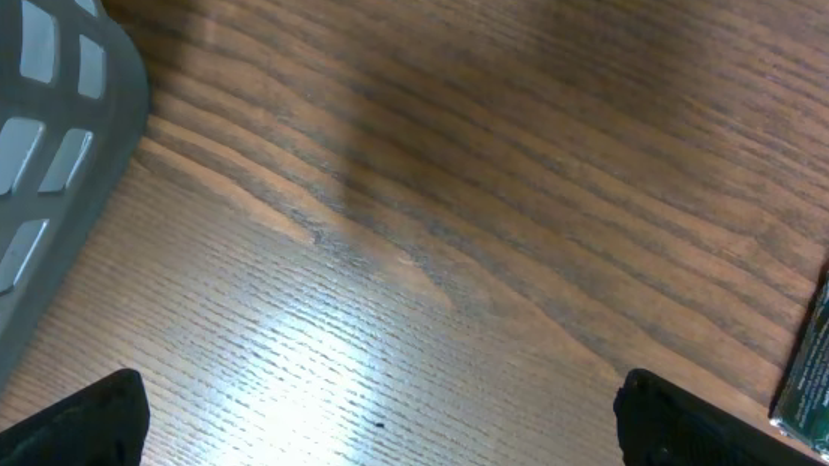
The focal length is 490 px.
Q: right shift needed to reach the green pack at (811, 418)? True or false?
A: true
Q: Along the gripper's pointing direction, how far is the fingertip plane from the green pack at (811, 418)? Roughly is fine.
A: 5 centimeters ahead.
